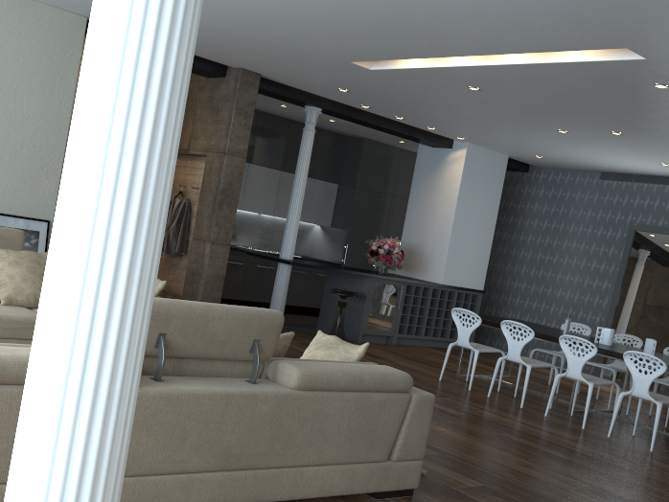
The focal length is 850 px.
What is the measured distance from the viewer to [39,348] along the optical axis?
135cm

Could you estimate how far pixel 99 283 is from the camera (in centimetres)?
132

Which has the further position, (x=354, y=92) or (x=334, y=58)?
(x=354, y=92)

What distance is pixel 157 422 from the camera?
3.60 metres

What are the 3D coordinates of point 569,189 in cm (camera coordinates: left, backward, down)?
(-359, -1281, -94)

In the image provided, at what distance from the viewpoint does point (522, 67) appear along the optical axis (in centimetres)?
699

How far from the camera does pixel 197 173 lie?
1025 cm

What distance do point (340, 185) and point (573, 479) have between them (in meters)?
8.94

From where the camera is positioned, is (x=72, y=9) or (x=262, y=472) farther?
(x=72, y=9)

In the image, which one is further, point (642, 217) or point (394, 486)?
point (642, 217)

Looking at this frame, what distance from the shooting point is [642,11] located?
501cm

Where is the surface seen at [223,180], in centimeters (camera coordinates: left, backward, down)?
(124, -965, -79)

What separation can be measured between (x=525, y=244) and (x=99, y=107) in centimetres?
1246

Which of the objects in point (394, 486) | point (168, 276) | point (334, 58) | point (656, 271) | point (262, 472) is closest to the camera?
point (262, 472)

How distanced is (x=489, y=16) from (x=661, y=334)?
22.8ft

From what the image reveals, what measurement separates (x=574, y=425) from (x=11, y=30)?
638 centimetres

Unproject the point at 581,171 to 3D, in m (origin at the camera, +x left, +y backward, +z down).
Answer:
(-3.73, -12.69, -1.20)

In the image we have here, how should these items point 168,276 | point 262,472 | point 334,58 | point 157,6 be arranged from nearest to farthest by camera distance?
point 157,6
point 262,472
point 334,58
point 168,276

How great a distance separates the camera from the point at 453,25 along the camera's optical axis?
614cm

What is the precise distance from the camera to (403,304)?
38.5ft

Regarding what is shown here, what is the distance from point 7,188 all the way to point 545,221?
8.00 meters

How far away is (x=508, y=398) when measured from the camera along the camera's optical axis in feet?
28.9

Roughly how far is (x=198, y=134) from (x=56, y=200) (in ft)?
7.11
